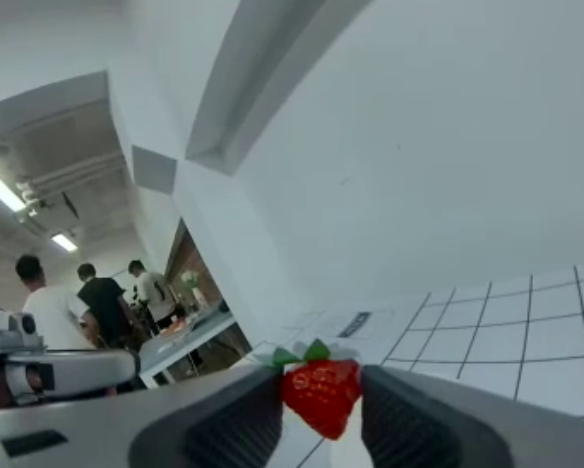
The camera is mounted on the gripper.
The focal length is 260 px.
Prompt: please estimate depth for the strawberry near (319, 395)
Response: 97 millimeters

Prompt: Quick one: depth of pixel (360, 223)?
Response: 661 millimeters

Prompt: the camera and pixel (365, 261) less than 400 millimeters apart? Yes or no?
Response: No

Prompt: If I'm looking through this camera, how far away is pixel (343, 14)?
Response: 448 millimeters

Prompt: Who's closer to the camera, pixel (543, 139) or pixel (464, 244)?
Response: Pixel (543, 139)

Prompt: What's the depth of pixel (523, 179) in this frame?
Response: 326 millimeters

